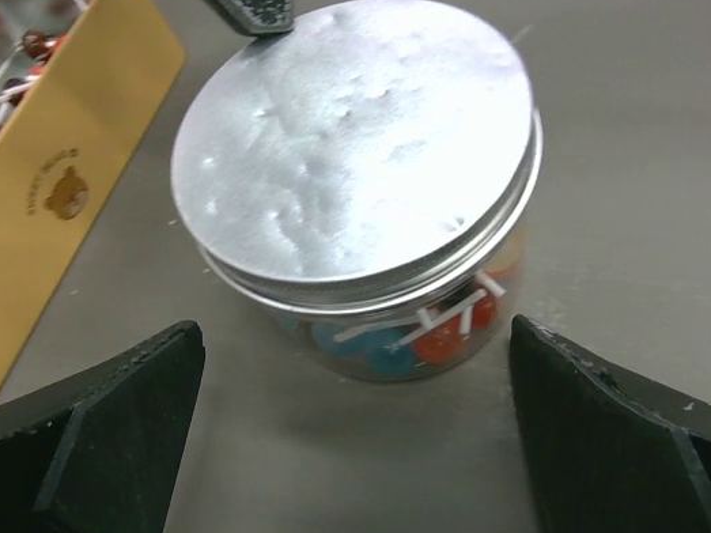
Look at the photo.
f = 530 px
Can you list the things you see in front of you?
I can see a clear jar of lollipops with a metallic lid, a yellow box holding more lollipops, a dark object touching the lid, and two black gripper fingers on a grey surface.
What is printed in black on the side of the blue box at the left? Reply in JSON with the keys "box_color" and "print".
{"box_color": "yellow, not blue", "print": "a small brown animal face with curved lettering, not black"}
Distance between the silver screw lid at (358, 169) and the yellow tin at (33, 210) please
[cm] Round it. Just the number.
14
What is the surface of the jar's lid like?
It is shiny and silvery, with lots of small dents and bumps across the top.
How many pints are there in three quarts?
Six pints
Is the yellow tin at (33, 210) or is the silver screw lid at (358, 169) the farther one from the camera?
yellow tin
